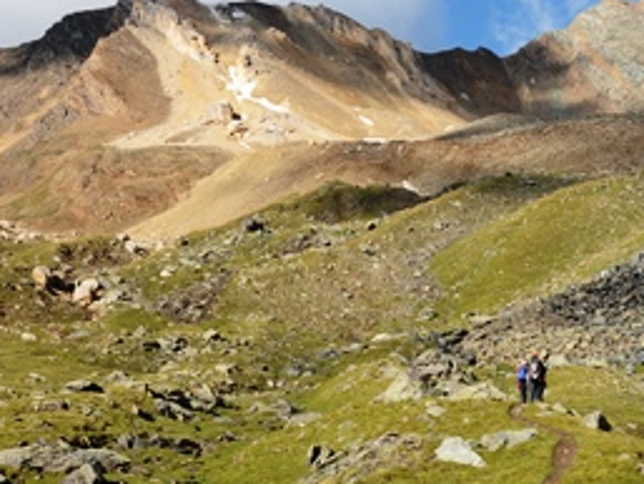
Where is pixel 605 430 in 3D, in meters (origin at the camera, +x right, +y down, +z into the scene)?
(16.73, 11.11, 50.99)

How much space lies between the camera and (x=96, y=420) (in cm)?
6852

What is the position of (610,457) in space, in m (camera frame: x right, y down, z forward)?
(14.92, 11.16, 44.63)

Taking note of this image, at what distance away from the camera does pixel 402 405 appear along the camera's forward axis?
2382 inches

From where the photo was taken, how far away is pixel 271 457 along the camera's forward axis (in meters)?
61.3

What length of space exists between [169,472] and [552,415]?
2598 cm

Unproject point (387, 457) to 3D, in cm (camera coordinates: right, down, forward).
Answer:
(390, 1260, 5162)

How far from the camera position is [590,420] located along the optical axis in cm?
5140

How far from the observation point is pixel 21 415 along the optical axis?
229 feet

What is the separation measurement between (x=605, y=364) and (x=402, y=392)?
19.7m

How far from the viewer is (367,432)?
57094 mm

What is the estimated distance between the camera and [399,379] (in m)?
66.2

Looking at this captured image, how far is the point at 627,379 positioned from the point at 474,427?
59.2ft

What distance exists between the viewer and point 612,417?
5441 centimetres

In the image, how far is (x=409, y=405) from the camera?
60.0m

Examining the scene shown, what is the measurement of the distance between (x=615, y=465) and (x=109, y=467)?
33.2m
